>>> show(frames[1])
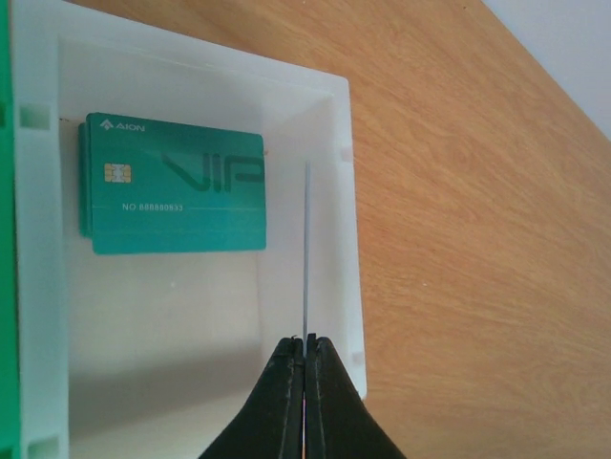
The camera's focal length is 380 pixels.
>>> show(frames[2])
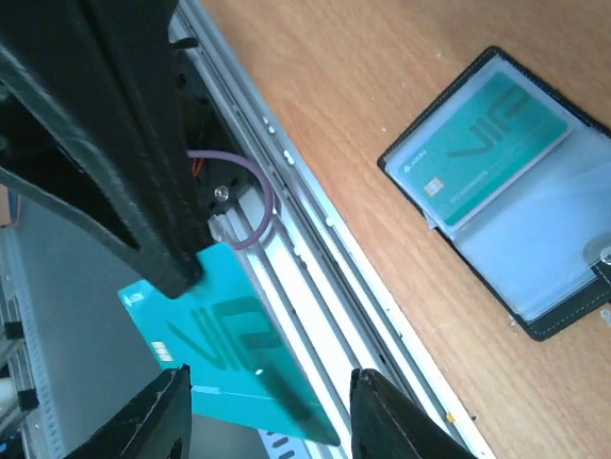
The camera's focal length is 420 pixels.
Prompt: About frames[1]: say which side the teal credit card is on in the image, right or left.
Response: left

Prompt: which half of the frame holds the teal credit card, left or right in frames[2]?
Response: right

